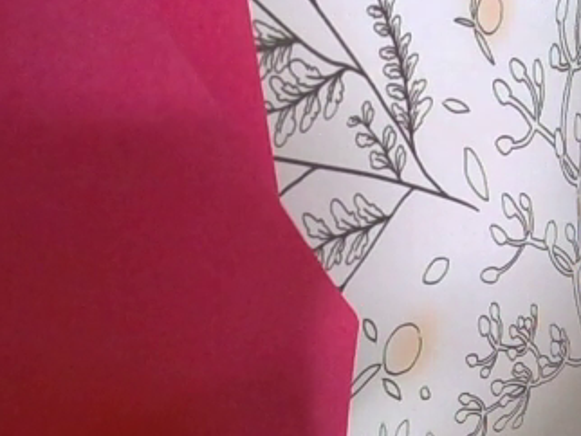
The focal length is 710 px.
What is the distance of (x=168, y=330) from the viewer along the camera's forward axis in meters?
0.08

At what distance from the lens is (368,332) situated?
0.349 ft

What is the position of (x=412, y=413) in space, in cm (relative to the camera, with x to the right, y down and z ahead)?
(2.1, 3.3, 11.7)

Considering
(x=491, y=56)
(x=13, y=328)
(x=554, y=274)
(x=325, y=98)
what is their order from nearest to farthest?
(x=13, y=328)
(x=325, y=98)
(x=491, y=56)
(x=554, y=274)

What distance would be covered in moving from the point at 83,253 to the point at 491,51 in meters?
0.07

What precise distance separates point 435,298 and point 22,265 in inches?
2.73

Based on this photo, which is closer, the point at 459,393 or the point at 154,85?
the point at 154,85

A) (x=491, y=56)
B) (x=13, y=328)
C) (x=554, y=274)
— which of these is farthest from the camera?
(x=554, y=274)

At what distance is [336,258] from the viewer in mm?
99

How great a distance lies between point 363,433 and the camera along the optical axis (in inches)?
4.32

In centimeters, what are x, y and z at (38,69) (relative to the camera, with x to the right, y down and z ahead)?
(-2.3, -1.4, 6.6)

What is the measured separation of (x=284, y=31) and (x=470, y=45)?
3.7 cm

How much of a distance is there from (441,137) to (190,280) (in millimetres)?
49

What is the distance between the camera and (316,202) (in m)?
0.09

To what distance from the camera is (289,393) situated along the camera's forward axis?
94mm

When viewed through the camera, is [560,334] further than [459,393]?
Yes

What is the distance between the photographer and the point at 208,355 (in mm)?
84

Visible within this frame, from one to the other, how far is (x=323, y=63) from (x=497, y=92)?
0.128 feet

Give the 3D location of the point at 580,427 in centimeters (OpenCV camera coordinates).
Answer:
(6.8, 4.9, 16.2)

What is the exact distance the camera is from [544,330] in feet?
0.46

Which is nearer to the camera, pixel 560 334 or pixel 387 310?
pixel 387 310

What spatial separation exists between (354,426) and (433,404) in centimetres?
2.0

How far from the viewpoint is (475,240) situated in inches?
4.72
